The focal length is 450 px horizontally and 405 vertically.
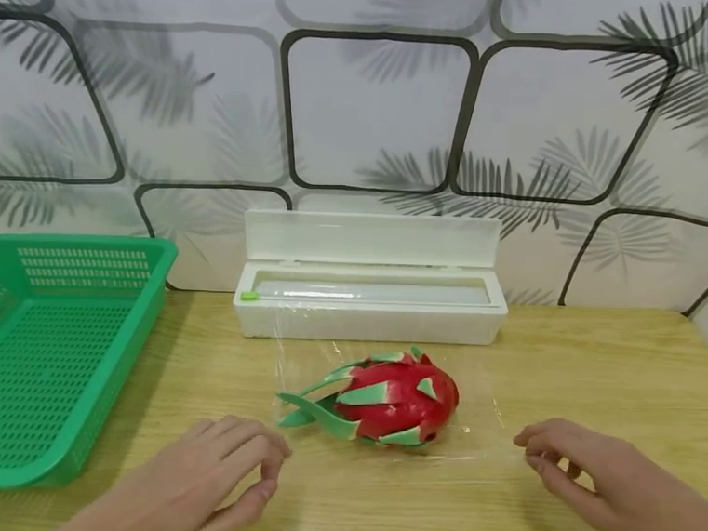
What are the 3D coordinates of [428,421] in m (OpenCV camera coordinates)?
(0.072, 0.168, 0.431)

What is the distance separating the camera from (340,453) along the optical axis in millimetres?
472

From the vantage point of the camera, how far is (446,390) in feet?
1.491

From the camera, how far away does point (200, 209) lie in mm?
580

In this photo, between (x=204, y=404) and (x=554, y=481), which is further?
(x=204, y=404)

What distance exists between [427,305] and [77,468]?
16.08 inches

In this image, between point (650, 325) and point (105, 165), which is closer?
point (105, 165)

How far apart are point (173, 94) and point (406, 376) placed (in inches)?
15.78

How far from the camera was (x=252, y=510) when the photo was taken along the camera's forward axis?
0.313 metres

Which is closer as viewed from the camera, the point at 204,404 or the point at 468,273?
the point at 204,404

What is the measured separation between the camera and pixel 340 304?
54.9cm

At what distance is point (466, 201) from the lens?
0.568 meters

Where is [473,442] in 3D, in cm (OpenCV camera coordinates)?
(12.9, 21.2, 48.3)

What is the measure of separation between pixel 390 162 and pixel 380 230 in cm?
10.9

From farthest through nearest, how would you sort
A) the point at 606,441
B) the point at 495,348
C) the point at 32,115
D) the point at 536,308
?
the point at 536,308 → the point at 495,348 → the point at 32,115 → the point at 606,441

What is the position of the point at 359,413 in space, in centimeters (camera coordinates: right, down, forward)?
(0.5, 16.3, 44.5)

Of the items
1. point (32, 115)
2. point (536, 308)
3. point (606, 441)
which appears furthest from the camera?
point (536, 308)

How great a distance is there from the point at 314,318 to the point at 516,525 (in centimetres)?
31.0

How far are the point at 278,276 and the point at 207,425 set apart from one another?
0.845 feet

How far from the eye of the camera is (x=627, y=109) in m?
0.464

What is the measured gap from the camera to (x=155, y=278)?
1.764 feet

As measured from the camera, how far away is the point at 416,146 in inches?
20.18

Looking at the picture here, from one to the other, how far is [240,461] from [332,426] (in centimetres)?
15.5
